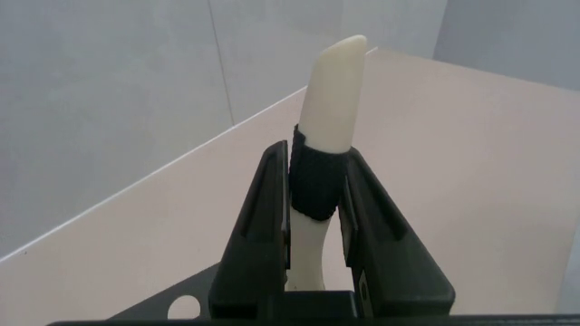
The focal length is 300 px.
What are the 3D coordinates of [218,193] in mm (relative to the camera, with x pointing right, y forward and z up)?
(-117, 487, -40)

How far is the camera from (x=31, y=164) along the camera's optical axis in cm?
39.2

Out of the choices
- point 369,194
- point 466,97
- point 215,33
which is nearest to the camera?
point 369,194

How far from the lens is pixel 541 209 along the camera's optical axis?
44.9 centimetres

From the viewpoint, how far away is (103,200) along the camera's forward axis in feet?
1.589

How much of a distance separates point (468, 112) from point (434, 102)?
0.259 ft

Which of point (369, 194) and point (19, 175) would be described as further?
point (19, 175)

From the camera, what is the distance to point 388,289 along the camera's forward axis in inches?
2.33

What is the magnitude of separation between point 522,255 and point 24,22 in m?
0.674

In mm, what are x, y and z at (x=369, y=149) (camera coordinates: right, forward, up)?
(153, 566, 37)

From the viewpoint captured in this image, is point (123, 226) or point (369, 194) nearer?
point (369, 194)

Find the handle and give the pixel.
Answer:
(334,86)

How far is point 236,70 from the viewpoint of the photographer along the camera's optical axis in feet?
1.893

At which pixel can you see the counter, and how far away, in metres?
(471,136), 0.601 metres

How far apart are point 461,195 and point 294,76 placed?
45.1 cm

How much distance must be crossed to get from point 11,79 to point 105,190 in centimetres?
20.1

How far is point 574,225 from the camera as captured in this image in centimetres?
42.7

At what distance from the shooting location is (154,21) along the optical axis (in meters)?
0.429

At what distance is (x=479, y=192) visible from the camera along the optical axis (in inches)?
18.75

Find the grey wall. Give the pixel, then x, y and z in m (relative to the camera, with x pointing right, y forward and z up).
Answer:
[108, 108], at (-0.269, 0.433, 0.091)
